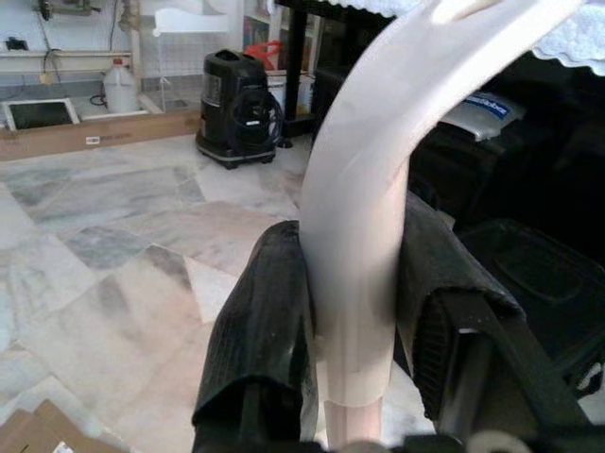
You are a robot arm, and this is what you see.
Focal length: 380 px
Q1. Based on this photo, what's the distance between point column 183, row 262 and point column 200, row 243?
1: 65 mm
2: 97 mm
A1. 2: 97 mm

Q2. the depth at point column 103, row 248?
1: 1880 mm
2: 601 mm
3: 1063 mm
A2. 3: 1063 mm

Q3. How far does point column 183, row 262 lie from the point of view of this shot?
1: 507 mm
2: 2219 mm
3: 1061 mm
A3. 3: 1061 mm

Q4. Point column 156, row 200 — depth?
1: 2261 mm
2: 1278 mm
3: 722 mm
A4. 2: 1278 mm

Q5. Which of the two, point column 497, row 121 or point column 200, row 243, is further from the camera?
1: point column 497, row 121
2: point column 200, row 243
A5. 2: point column 200, row 243

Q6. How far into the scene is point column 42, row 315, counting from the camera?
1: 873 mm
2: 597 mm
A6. 1: 873 mm

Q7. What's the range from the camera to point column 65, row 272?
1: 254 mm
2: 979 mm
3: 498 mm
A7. 2: 979 mm

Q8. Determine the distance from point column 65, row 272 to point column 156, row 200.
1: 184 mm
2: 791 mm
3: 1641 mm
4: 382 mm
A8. 4: 382 mm

